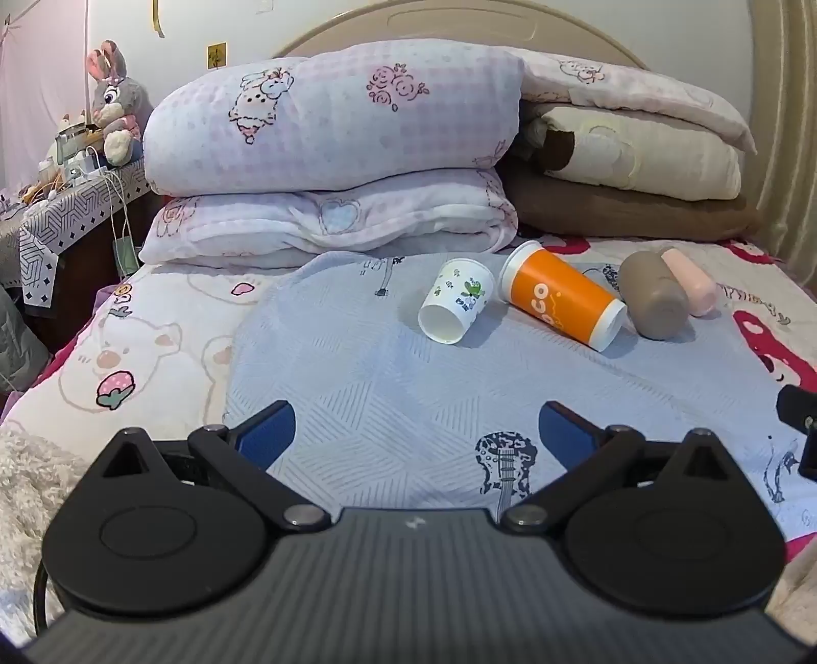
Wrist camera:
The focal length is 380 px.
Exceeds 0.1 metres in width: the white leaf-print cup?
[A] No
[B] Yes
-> [A]
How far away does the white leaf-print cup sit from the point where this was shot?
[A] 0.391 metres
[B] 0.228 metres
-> [A]
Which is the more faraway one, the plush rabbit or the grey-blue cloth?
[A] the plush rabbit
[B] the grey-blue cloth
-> [A]
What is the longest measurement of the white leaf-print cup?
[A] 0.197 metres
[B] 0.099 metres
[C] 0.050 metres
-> [B]
